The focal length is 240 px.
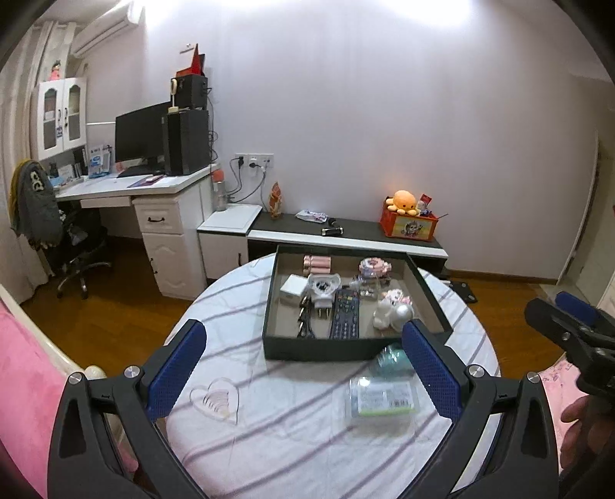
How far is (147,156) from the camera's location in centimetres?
124.9

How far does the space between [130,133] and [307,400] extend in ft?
5.92

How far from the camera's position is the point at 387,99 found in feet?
3.78

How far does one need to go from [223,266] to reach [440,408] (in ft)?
4.65

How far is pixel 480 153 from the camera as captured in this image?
1219 millimetres

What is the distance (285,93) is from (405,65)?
2.583ft

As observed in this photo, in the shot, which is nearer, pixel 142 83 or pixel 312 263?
pixel 312 263

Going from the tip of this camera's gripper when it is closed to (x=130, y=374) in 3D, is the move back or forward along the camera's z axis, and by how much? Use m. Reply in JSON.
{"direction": "back", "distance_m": 0.072}

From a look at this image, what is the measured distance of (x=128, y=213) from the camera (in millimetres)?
1657

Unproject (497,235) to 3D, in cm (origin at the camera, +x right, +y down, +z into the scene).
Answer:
(165.8, -14.8, 150.6)

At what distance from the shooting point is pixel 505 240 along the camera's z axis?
151.5 centimetres

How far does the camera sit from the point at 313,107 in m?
1.22

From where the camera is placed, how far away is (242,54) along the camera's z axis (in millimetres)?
1048

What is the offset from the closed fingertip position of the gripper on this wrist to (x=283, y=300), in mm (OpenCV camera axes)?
(-32, 50, 287)

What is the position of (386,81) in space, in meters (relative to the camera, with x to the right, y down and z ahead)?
(0.508, -1.040, 1.090)

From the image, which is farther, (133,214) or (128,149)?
(133,214)

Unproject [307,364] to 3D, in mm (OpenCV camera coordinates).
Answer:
(8, 155, 306)

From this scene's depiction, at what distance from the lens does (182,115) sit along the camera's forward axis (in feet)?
3.19

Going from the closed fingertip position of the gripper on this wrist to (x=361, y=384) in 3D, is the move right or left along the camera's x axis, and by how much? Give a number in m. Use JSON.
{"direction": "right", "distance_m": 0.073}

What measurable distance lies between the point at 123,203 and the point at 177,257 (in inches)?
17.65

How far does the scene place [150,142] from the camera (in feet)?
3.94

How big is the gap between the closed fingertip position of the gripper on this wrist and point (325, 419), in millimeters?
198

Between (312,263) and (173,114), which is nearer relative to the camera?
(312,263)

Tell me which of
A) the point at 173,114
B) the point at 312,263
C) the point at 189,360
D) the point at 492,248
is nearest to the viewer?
the point at 189,360

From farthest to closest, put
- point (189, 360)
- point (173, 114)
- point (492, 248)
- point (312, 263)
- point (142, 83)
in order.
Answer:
point (492, 248) > point (142, 83) > point (173, 114) > point (312, 263) > point (189, 360)

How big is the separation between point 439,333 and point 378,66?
4.856ft

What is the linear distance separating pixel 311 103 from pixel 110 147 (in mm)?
1672
